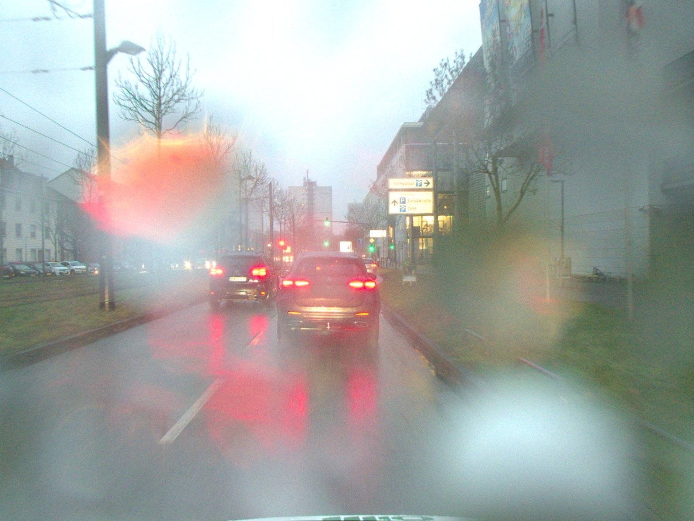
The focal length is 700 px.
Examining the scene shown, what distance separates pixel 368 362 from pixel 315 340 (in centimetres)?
96

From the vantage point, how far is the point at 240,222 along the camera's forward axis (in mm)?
20246

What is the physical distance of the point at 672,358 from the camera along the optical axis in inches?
366

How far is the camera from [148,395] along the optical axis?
25.2 feet

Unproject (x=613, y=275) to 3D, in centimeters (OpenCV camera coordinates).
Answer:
(1328, 74, 3505)

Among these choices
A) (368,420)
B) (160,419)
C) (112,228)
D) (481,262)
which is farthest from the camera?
(481,262)

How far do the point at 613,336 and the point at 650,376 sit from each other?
11.2ft

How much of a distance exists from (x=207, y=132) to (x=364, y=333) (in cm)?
2703

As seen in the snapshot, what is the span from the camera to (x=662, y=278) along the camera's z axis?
3211 cm

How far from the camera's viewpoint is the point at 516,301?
19.9 metres

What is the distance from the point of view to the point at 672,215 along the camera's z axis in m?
32.1

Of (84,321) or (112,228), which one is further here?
(112,228)

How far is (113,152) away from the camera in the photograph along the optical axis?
17041mm

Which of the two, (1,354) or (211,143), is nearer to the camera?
(1,354)

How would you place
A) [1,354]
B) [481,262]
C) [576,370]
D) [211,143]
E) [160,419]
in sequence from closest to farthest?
[160,419] < [576,370] < [1,354] < [481,262] < [211,143]

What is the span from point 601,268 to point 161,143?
24965 millimetres

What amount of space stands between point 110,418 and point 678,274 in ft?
101

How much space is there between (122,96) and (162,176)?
2.82 m

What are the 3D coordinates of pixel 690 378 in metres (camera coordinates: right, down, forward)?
(3.76, 1.23, 7.70)

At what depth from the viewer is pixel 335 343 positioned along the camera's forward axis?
1179cm

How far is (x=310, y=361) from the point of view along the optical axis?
1174 centimetres

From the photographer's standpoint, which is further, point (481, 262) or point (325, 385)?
point (481, 262)

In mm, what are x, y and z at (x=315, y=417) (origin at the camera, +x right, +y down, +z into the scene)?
(-529, 2466, 11604)
